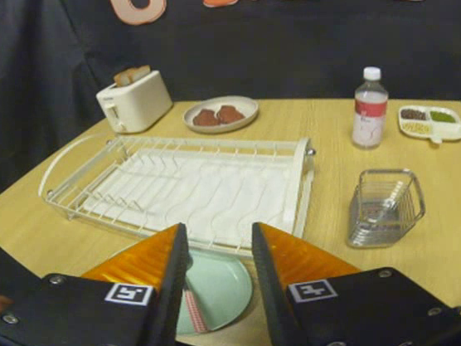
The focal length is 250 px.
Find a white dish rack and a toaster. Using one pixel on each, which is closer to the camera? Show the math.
White dish rack: pixel (184, 186), depth ≈ 44.9 cm
Toaster: pixel (133, 100), depth ≈ 63.7 cm
Compare the depths: 44.9 < 63.7
Closer to the camera: white dish rack
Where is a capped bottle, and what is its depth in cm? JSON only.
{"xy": [371, 109], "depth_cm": 36.5}
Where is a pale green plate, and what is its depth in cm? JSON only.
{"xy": [220, 291], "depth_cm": 24.4}
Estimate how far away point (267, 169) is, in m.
0.42
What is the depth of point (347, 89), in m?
0.60
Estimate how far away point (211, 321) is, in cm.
21.4
